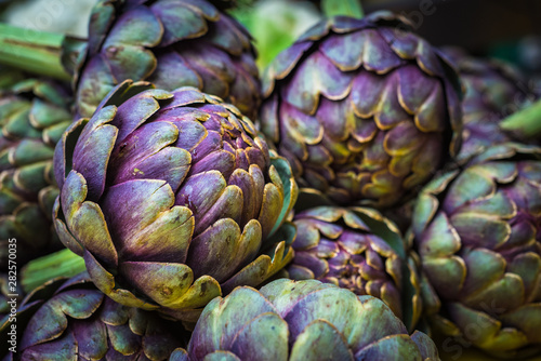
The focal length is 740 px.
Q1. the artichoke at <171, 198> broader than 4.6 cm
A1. Yes

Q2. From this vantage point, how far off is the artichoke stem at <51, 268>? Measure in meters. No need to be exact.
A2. 0.34 m

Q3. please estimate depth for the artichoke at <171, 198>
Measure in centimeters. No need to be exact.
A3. 27 cm

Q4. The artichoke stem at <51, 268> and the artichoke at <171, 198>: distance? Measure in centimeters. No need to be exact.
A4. 10 cm

